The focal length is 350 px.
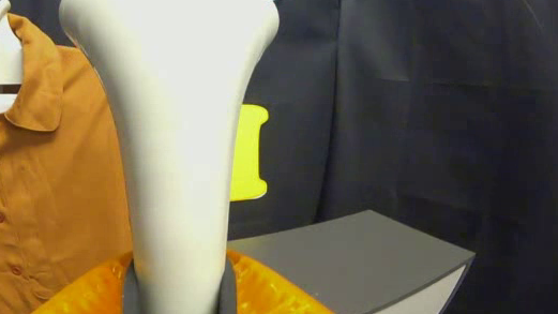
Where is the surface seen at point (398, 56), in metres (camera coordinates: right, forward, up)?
(0.381, 0.990, 0.326)

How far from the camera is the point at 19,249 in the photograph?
356 mm

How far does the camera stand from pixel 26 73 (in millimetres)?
319

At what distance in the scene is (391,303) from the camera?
43.8cm

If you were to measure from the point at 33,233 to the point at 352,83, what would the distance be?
1.017 metres

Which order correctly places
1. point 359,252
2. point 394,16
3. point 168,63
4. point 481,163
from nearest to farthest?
point 168,63, point 359,252, point 481,163, point 394,16

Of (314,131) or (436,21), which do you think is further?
(314,131)

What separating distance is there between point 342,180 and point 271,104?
15.56 inches

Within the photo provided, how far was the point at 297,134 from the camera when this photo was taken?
3.585 ft

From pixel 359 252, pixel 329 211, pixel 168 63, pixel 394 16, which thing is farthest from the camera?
pixel 329 211

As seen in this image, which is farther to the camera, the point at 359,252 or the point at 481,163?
the point at 481,163

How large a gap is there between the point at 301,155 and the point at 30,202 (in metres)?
0.854

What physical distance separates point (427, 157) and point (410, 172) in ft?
0.254

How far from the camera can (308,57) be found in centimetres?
105.4

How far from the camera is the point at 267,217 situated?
1.104 meters

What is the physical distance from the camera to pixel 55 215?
0.378 metres

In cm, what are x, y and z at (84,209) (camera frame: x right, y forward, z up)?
(-24.1, 39.5, -8.6)

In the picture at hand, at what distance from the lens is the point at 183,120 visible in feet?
0.341

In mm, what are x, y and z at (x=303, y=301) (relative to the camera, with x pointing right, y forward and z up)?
(11, 108, -55)

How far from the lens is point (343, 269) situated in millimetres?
547

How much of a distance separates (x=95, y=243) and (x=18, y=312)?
185mm

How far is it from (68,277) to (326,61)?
989 mm

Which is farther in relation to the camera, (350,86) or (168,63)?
(350,86)
